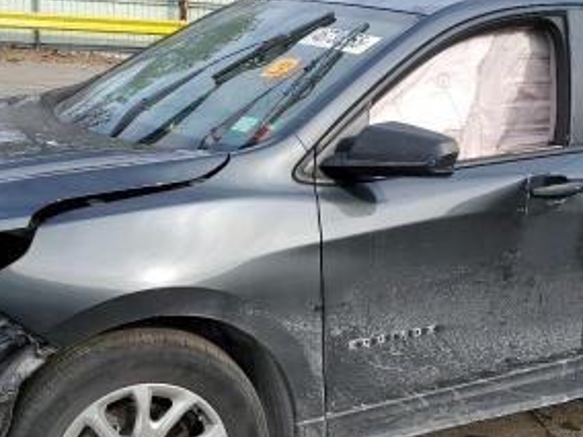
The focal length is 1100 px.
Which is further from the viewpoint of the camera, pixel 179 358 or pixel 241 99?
pixel 241 99

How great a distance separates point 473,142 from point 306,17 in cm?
85

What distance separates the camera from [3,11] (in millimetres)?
20183

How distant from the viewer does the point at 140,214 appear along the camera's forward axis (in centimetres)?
310

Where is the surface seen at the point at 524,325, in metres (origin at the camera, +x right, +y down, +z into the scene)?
(0.81, 0.37, 3.78)

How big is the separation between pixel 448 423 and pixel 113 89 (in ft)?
6.07

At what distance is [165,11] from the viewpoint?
2219cm

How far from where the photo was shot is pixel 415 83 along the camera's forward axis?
11.9 feet

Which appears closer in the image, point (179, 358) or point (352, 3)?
point (179, 358)

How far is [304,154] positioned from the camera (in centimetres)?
337

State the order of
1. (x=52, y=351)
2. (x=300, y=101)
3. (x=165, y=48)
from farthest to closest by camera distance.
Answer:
1. (x=165, y=48)
2. (x=300, y=101)
3. (x=52, y=351)

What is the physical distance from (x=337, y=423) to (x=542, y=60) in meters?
1.50

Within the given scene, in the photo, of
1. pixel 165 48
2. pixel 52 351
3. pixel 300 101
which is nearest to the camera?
pixel 52 351

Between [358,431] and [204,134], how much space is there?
1086mm

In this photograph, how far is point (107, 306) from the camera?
9.83 feet

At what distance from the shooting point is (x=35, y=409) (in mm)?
2966

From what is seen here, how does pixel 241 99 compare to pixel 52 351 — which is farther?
pixel 241 99

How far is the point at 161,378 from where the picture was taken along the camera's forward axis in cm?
309

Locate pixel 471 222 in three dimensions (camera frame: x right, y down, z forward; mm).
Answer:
(590, 14, 3588)

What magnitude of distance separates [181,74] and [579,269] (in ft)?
5.35

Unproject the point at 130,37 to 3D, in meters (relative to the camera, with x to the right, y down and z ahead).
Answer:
(-3.12, -3.49, 21.68)

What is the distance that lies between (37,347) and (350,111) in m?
1.21

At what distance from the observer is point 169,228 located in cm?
311
